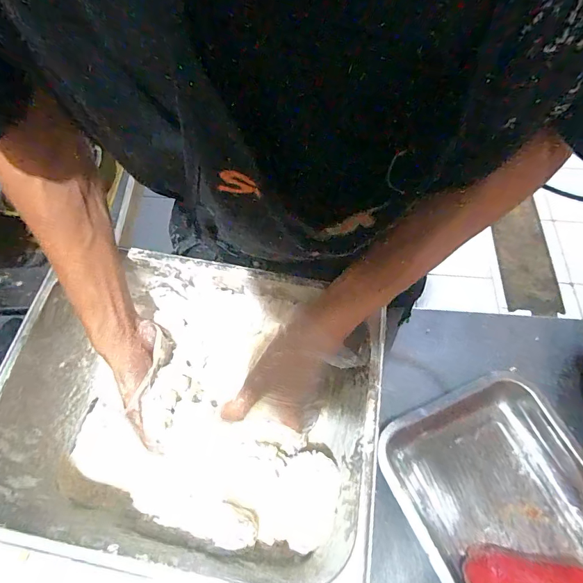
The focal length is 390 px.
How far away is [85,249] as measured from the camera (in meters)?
0.328

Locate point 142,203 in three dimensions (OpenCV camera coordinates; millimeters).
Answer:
(-263, -152, 675)

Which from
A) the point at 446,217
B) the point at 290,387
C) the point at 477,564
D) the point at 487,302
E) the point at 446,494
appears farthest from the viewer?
the point at 487,302

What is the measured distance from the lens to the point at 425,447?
448 millimetres

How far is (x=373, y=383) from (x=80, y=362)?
31.0 cm

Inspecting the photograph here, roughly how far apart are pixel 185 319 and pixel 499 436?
0.379 m

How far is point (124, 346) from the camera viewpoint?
0.359 metres

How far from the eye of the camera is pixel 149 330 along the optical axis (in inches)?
15.42

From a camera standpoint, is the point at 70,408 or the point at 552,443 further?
the point at 552,443

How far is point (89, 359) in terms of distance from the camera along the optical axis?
42.7 cm

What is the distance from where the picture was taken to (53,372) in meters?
0.368

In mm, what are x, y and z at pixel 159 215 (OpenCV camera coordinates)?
(-240, -136, 695)

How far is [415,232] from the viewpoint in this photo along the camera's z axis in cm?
31.9

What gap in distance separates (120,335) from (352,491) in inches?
9.71

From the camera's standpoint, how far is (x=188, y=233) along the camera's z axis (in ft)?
1.365

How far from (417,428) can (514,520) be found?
126mm

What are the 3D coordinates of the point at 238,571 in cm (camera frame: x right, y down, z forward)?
(-4.4, 22.6, 30.5)

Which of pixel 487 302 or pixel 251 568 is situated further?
pixel 487 302

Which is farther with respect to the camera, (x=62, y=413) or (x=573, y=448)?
(x=573, y=448)

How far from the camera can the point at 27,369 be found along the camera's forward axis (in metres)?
0.332

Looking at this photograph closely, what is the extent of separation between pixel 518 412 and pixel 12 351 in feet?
1.711

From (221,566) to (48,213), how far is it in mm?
317

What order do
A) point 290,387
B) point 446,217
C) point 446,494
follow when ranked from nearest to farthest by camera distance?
point 446,217, point 290,387, point 446,494
